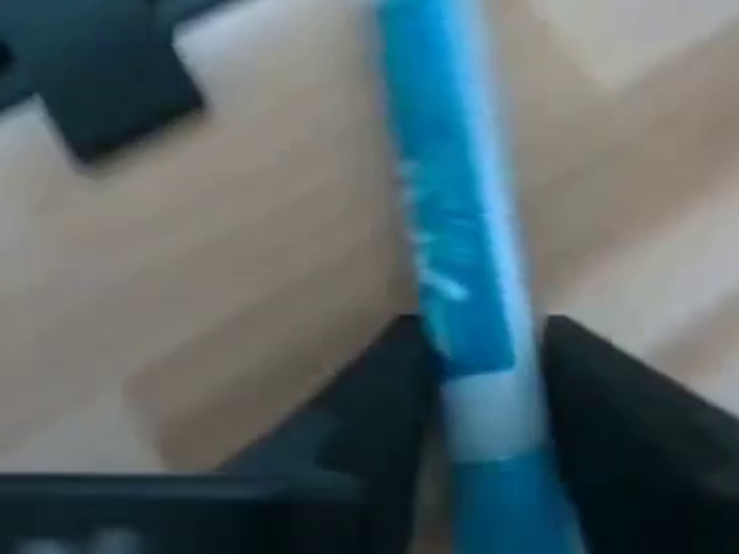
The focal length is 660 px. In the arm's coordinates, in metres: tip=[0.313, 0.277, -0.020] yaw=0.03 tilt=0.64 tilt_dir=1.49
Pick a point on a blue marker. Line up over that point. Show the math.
Blue marker: pixel (520, 546)
Going straight down, the gripper lands at: (485, 335)
Error right in the image ≈ 0.001 m
Error up in the image ≈ -0.029 m
Image right, in the arm's axes = (cos(yaw), sin(yaw)) = (cos(0.03), sin(0.03)) = (1.000, 0.030)
Image up, in the arm's axes = (-sin(yaw), cos(yaw)) = (-0.030, 1.000)
Move = error right · image right + error up · image up = 0.001 · (1.000, 0.030) + (-0.029) · (-0.030, 1.000) = (0.002, -0.029) m
Goal = tip + move = (0.313, 0.277) + (0.002, -0.029) = (0.315, 0.248) m
Length of the move = √(0.002² + (-0.029)²) = 0.029 m
Lined up before moving (within 0.02 m)? 0.029 ≥ 0.02, so no
